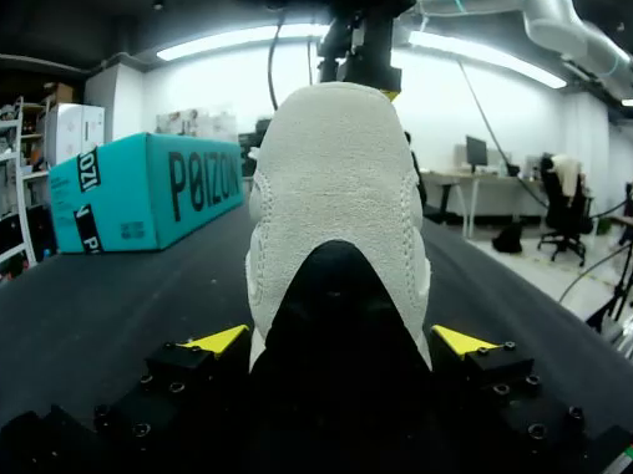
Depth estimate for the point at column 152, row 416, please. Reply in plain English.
The point at column 152, row 416 sits about 0.046 m away.
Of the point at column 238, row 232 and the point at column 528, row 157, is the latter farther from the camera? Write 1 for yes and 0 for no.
1
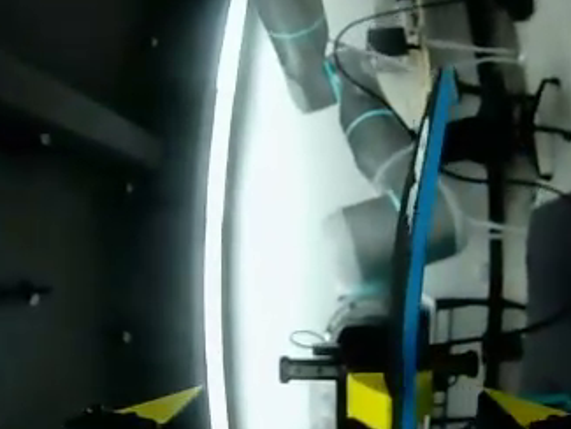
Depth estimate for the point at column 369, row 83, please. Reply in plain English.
The point at column 369, row 83 sits about 0.611 m away.
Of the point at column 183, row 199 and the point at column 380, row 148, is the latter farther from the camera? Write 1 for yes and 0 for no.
0
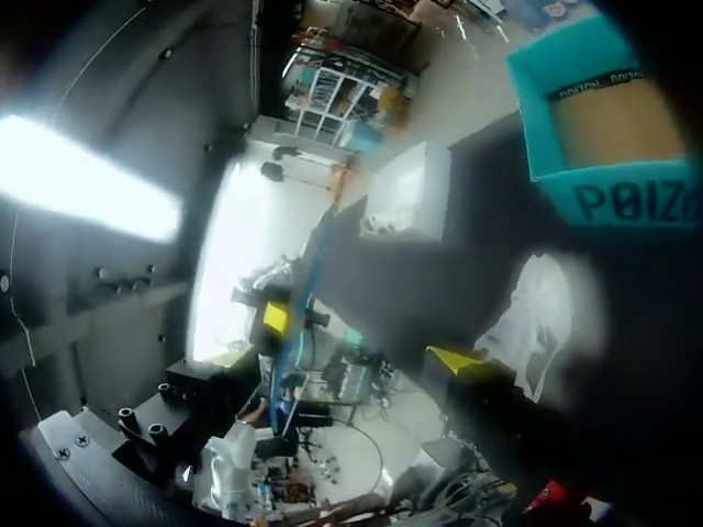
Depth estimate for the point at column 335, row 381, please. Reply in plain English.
The point at column 335, row 381 sits about 2.032 m away.
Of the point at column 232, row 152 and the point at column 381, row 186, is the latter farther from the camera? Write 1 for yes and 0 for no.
0
